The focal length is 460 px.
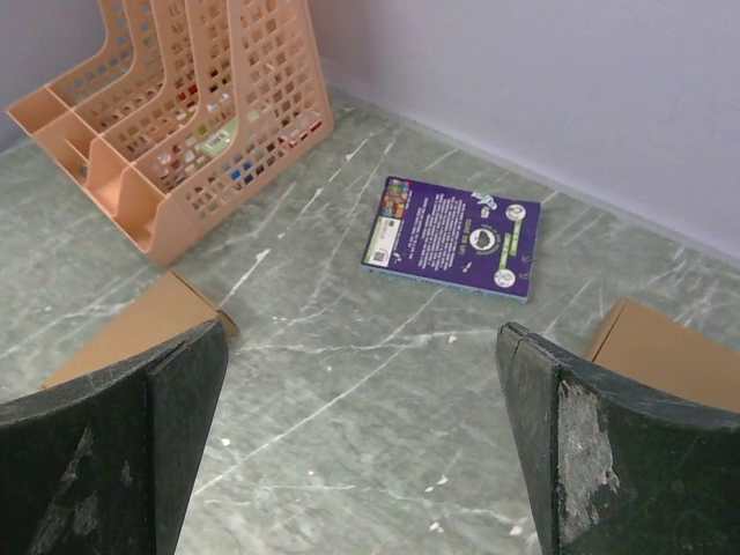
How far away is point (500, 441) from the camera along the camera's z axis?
17.92 inches

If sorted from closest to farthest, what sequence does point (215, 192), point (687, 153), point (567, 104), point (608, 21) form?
1. point (608, 21)
2. point (687, 153)
3. point (567, 104)
4. point (215, 192)

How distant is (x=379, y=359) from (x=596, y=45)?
15.32 inches

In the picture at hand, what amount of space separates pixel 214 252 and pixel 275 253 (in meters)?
0.083

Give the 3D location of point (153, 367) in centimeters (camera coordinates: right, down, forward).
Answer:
(-5.3, 2.2, 10.5)

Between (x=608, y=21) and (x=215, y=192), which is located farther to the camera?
(x=215, y=192)

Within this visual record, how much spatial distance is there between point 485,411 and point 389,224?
0.802 ft

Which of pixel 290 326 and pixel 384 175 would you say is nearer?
pixel 290 326

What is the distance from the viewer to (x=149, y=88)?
678 mm

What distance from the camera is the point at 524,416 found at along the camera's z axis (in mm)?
125

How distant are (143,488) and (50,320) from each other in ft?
1.943

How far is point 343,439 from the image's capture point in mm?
468

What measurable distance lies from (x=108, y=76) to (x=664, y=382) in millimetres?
842

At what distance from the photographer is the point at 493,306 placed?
1.724ft

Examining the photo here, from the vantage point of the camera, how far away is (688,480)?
0.206ft

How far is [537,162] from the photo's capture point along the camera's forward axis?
60.1 centimetres

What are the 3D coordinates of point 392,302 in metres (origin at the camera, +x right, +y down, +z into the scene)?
(0.016, 0.033, 0.539)

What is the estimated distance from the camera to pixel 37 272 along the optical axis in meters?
0.603

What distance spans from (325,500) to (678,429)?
0.437 m

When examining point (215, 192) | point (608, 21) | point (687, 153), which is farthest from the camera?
point (215, 192)

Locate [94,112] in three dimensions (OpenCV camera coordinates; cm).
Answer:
(-40.2, -22.8, 63.6)

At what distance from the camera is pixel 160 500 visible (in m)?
0.102

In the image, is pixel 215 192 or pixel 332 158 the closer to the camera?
pixel 215 192
